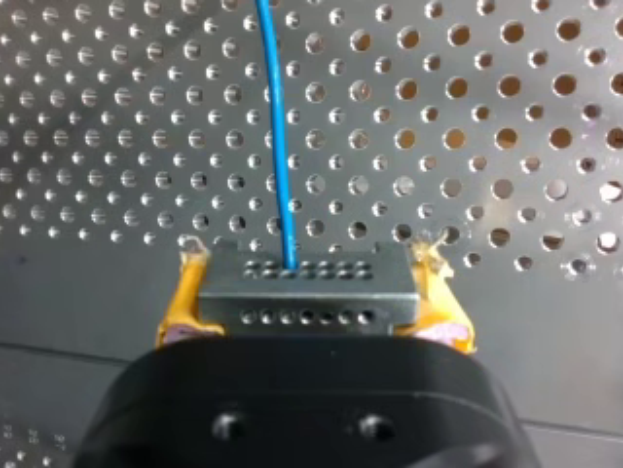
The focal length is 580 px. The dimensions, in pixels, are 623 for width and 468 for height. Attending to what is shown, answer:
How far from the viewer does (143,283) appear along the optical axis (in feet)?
1.012

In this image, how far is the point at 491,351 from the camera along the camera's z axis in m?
0.252

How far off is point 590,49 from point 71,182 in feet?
0.831

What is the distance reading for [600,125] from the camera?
8.90 inches

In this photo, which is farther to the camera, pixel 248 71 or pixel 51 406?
pixel 51 406

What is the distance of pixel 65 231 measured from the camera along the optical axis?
32.0 cm

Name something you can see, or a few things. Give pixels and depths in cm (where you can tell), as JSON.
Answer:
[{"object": "silver perforated metal table", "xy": [579, 147], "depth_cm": 23.0}, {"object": "grey rectangular metal connector", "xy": [304, 297]}, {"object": "thin blue cable", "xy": [279, 127]}]

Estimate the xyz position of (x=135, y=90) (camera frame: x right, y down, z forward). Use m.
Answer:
(-0.087, -0.070, 0.292)

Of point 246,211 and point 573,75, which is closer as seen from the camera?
point 573,75

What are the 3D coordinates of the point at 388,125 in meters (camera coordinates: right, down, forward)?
(0.033, -0.046, 0.252)

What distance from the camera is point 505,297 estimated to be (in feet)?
0.812

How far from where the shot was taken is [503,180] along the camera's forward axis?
0.241m

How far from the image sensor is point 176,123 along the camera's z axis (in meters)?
0.288

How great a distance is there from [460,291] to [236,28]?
0.506ft

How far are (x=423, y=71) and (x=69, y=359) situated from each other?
0.247 m

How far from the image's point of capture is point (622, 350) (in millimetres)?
235

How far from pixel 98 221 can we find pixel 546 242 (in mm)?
221
